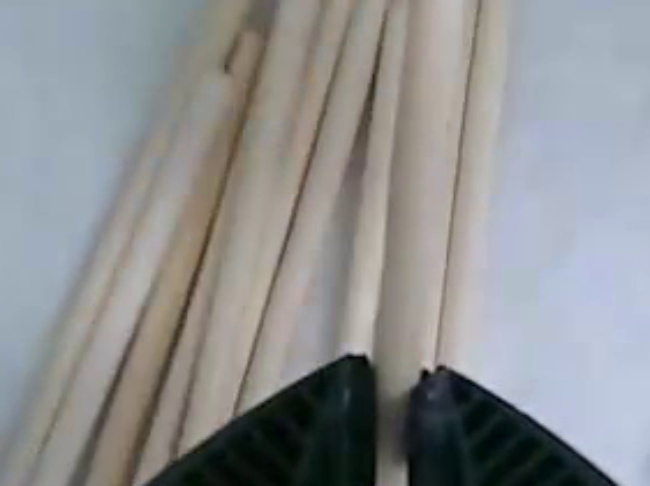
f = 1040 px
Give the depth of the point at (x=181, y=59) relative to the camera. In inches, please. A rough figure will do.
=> About 7 inches.
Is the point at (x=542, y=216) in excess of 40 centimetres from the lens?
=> No
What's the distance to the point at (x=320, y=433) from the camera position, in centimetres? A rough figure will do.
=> It's roughly 12 centimetres from the lens.
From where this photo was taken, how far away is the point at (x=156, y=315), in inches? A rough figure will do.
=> 7 inches.
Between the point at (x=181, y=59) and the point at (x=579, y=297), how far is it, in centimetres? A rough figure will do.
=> Around 7 centimetres.
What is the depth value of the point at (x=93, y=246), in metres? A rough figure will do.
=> That's 0.18 metres.
